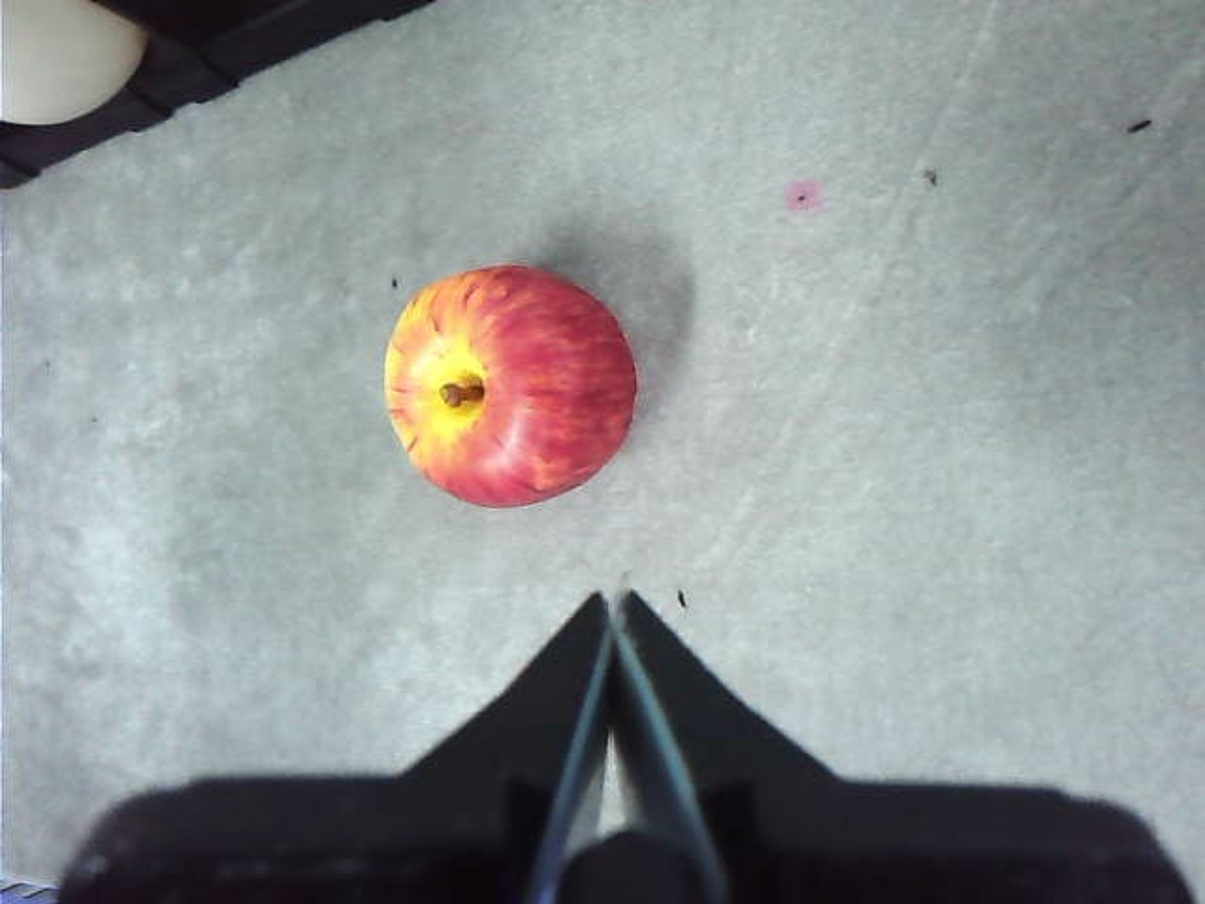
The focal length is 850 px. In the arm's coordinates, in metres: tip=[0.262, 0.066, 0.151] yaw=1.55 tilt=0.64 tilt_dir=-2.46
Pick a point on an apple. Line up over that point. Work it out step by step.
Apple: at (511, 387)
Spot straight below the gripper: (814, 576)
Gap right in the image ≈ -0.068 m
Gap up in the image ≈ 0.053 m
Image right, in the arm's axes = (cos(yaw), sin(yaw)) = (cos(1.55), sin(1.55)) = (0.021, 1.000)
Image up, in the arm's axes = (-sin(yaw), cos(yaw)) = (-1.000, 0.021)
Move = gap right * image right + gap up * image up = -0.068 * (0.021, 1.000) + 0.053 * (-1.000, 0.021) = (-0.054, -0.067) m
Target = tip + move = (0.262, 0.066) + (-0.054, -0.067) = (0.208, -0.001) m
Length of the move = sqrt((-0.054)^2 + (-0.067)^2) = 0.086 m
Already lined up (within 0.02 m)? 0.086 >= 0.02, so no
